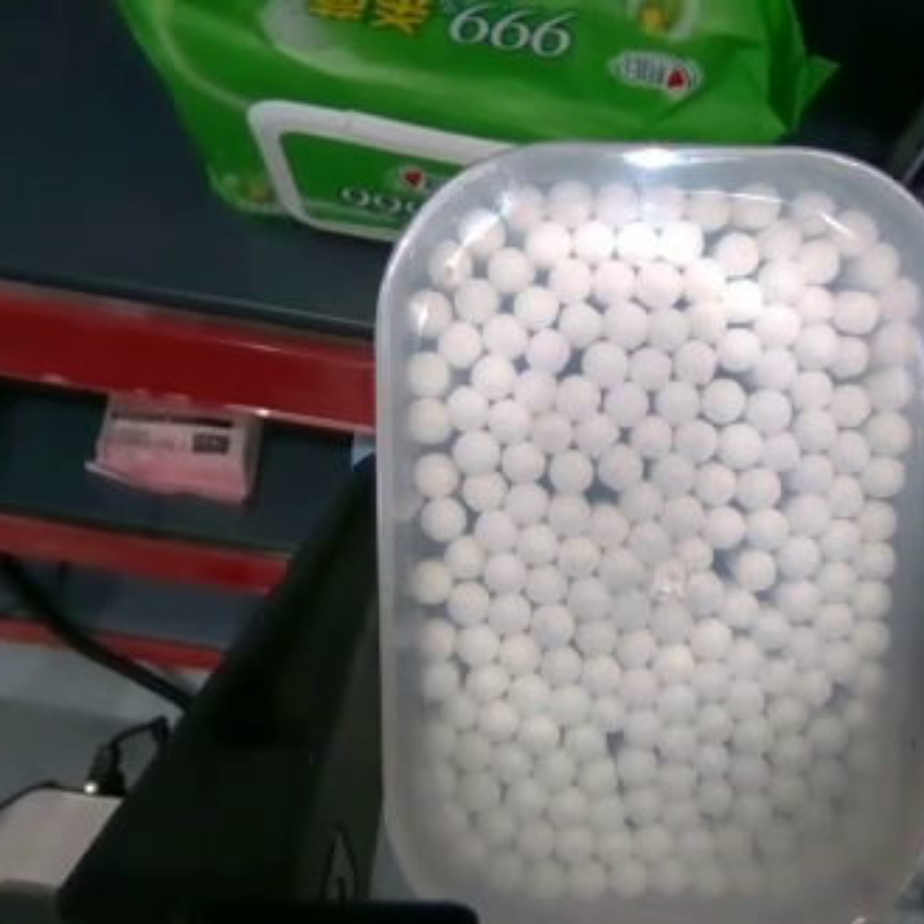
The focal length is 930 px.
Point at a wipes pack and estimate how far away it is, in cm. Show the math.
Position in the image: (467, 113)
Edge pixels: (181, 120), (796, 120)
Apparent size = 796 - 181 = 615 px
Real size: about 19.3 cm
Depth = focal length * real size / apparent size = 930 * 19.3 / 615 = 29.2 cm
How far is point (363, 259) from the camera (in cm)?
35.6
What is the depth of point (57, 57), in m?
0.38
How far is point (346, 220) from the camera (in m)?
0.33
